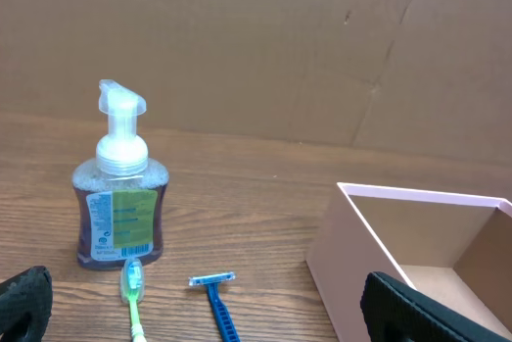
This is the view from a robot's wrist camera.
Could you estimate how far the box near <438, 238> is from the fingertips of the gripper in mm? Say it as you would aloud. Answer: three hundred fifty-seven millimetres
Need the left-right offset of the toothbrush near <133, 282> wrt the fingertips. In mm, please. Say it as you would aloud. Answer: sixty-six millimetres left
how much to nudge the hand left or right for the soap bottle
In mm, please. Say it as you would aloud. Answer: seventy-two millimetres left
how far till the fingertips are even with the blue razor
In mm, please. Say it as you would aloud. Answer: one hundred forty-nine millimetres
